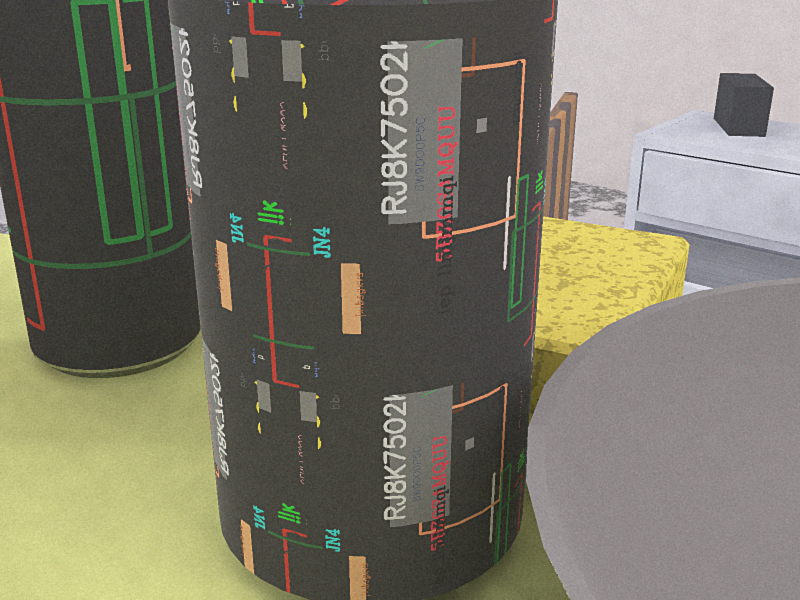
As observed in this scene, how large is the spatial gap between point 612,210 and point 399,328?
9.012ft

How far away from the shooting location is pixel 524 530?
8.02 inches

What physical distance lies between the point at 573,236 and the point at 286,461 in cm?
14.4

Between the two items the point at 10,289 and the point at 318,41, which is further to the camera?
the point at 10,289

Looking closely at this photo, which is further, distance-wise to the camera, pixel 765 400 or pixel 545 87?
pixel 765 400

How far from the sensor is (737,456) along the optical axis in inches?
7.72

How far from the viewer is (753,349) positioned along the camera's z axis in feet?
0.674

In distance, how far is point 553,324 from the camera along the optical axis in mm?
218

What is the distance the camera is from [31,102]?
0.232 meters

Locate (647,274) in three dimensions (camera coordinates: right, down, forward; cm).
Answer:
(6.9, -0.7, 24.8)

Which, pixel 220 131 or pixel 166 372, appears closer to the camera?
pixel 220 131

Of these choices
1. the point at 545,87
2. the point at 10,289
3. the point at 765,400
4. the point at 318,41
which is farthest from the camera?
the point at 10,289

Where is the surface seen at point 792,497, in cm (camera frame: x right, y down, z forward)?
(8.6, 4.3, 19.6)

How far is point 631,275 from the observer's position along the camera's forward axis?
0.247 meters

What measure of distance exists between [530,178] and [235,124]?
0.051 metres

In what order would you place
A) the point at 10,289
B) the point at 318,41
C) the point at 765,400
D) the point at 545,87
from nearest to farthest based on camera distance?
the point at 318,41, the point at 545,87, the point at 765,400, the point at 10,289

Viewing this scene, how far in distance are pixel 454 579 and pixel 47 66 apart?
162 millimetres

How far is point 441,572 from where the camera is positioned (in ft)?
0.571

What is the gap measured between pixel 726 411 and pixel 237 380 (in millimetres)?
110

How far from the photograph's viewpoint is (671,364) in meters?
0.195

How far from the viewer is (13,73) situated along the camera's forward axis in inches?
9.06

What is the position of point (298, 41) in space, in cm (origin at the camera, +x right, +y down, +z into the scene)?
(-1.5, -3.8, 13.1)

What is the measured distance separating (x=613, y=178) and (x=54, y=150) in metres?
2.903
